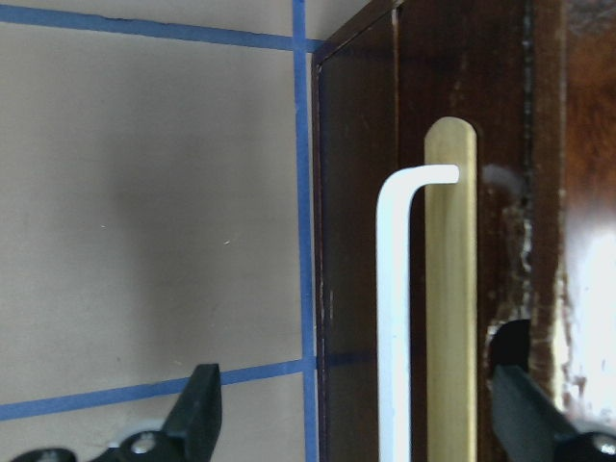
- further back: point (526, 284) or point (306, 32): point (306, 32)
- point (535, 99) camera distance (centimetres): 14.5
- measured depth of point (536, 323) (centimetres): 14.8
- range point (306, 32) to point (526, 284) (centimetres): 25.3
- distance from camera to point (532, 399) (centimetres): 12.1
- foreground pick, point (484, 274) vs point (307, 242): point (484, 274)
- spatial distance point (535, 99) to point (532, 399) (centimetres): 9.3
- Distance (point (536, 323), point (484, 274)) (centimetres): 2.8
